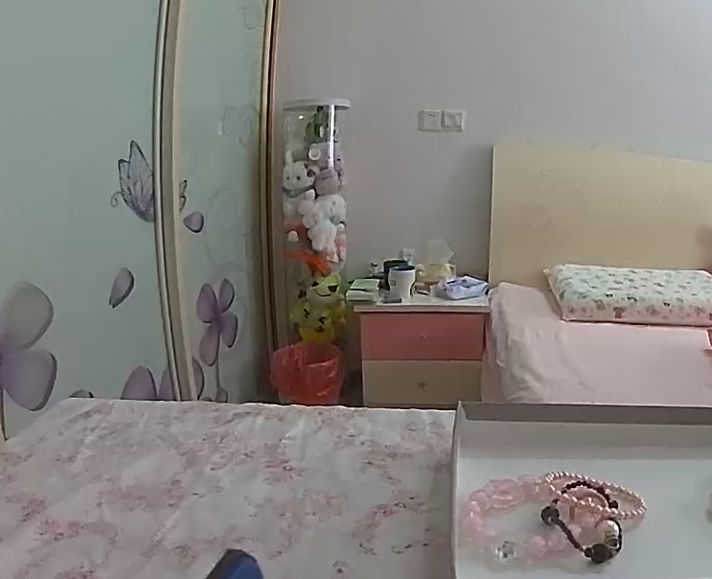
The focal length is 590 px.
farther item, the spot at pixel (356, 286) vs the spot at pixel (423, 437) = spot at pixel (356, 286)
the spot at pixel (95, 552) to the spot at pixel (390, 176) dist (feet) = 6.9
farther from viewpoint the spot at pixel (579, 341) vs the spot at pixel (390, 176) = spot at pixel (390, 176)
